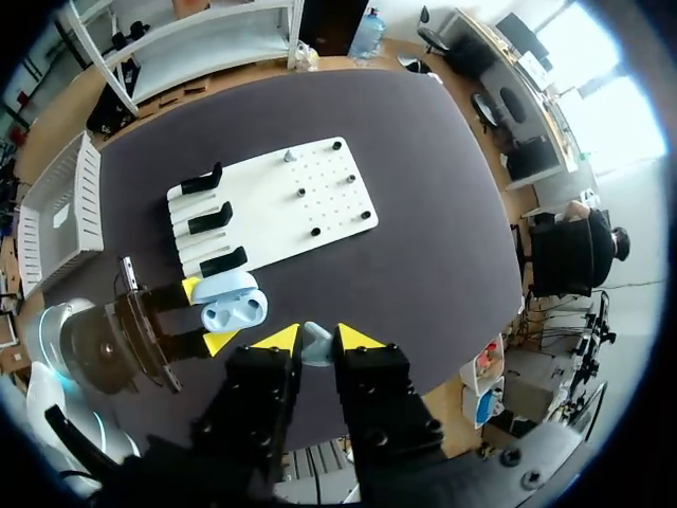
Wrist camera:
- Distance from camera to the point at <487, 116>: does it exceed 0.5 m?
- yes
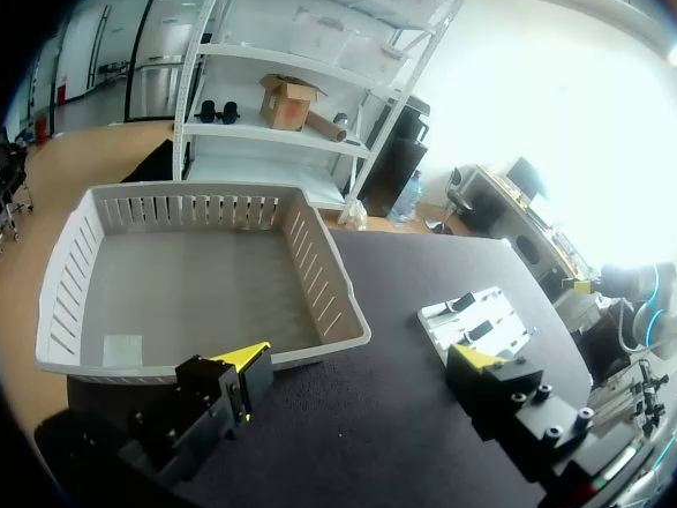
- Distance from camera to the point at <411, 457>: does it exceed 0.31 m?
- no
